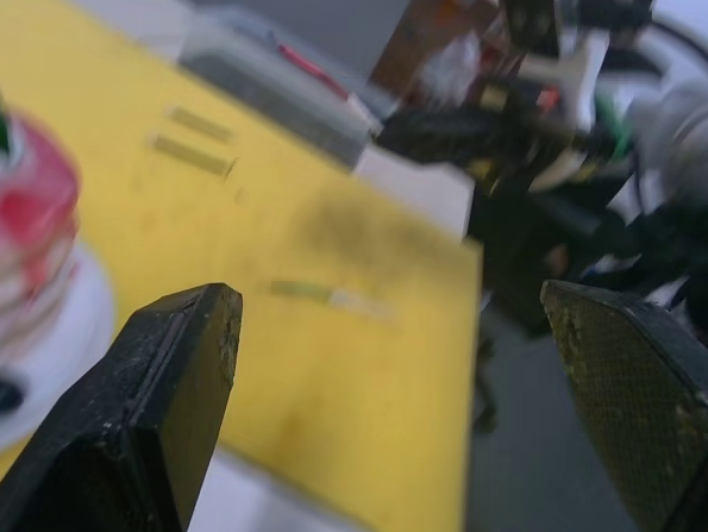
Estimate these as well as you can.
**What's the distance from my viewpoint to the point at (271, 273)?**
27.4 cm

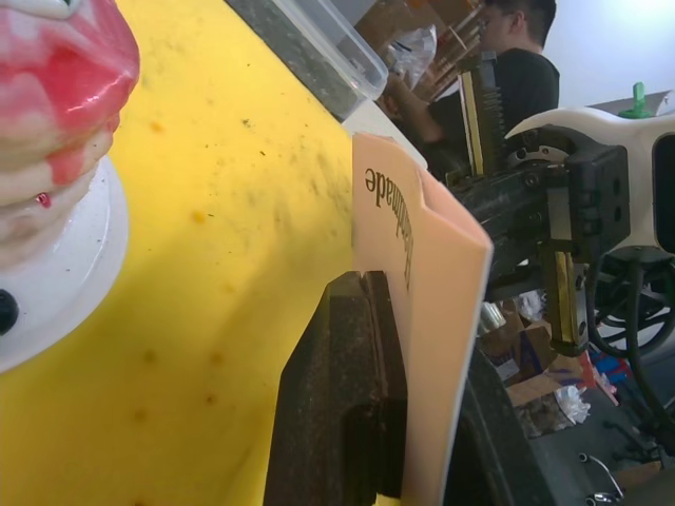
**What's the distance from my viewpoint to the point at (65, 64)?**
8.3 cm

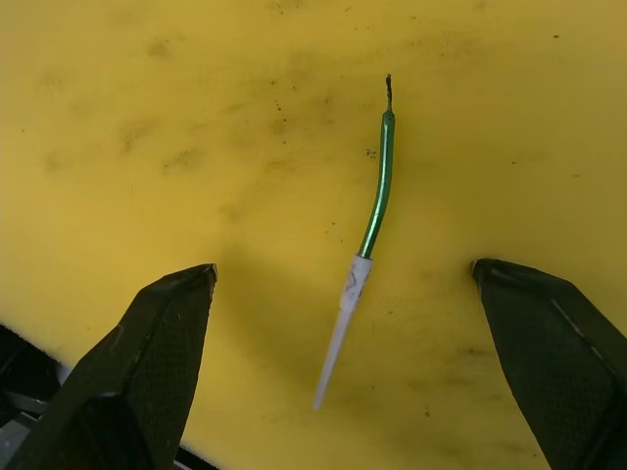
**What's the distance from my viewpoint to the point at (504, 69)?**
9.5 cm

